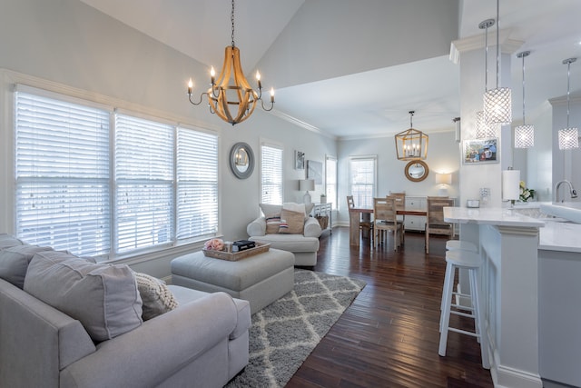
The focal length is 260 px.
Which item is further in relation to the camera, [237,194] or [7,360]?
[237,194]

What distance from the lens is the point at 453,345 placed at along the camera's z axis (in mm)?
2096

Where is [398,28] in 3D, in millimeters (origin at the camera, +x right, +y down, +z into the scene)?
(1375, -2112, 3367)

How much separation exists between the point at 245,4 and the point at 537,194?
21.1 ft

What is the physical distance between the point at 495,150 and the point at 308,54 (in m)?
2.79

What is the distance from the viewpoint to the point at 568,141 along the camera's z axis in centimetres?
325

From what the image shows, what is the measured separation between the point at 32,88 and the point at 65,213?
3.58 feet

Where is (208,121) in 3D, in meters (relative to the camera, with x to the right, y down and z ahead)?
(-1.20, -1.06, 3.86)

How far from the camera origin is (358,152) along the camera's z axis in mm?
8055

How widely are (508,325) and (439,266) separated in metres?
2.65

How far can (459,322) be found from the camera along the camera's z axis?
246cm

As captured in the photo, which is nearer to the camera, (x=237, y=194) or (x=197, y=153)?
(x=197, y=153)

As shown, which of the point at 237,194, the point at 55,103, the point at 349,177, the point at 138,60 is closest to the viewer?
the point at 55,103

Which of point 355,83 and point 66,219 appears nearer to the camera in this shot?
point 66,219

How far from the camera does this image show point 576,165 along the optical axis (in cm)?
443

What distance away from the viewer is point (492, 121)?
6.66ft

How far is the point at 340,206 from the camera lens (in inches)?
328

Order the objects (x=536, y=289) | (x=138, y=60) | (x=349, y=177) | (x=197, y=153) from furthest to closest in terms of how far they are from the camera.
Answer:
(x=349, y=177) → (x=197, y=153) → (x=138, y=60) → (x=536, y=289)

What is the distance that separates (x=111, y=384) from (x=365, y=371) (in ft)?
5.07

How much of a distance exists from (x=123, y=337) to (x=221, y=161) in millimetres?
3284

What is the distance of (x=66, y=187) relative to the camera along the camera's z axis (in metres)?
2.43

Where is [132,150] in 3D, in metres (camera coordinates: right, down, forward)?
(-1.76, -0.49, 2.95)

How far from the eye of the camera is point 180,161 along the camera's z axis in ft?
11.5
